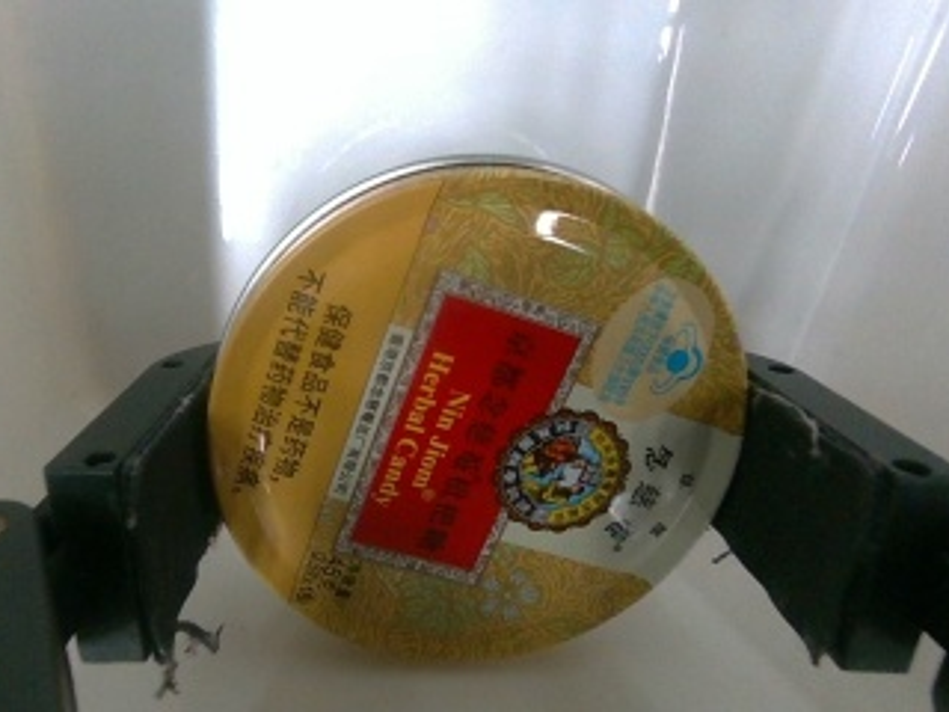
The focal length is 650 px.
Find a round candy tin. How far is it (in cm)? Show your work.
Position in the image: (475, 410)
Endpoints: (212, 409), (742, 409)
Span in the image = 742 - 212 = 530 px
Actual span ~ 6.8 cm
Distance = focal length * actual span / span in the image = 650 * 6.8 / 530 = 8.3 cm
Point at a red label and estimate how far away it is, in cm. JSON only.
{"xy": [490, 375], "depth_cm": 7.9}
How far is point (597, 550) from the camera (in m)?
0.089
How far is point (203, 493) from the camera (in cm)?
8.5
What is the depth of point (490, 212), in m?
0.073
